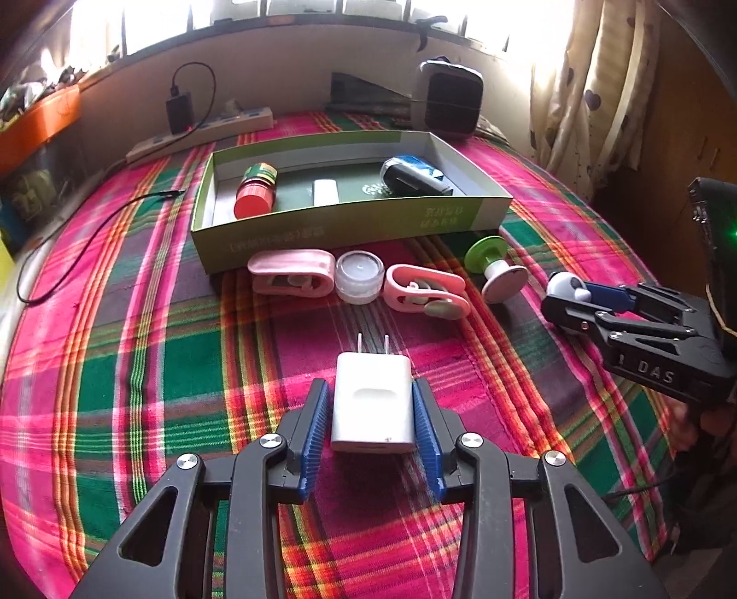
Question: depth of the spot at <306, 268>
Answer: 14.2 cm.

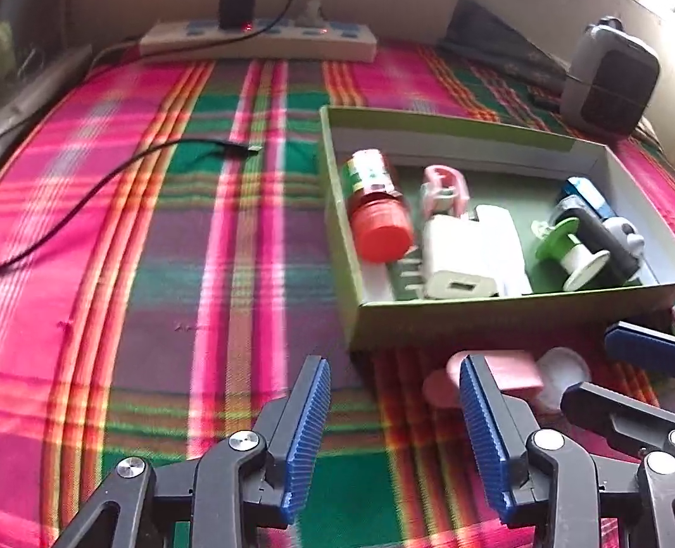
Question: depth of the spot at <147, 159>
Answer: 22.7 cm.

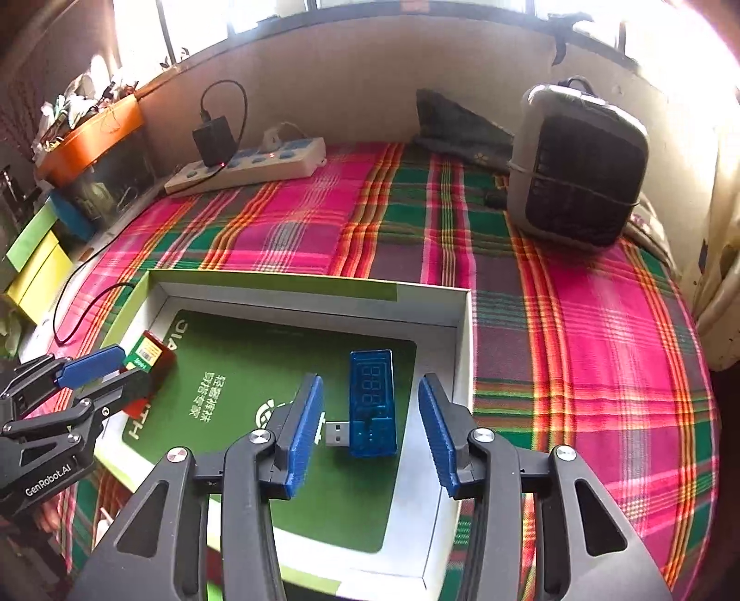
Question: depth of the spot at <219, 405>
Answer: 14.7 cm.

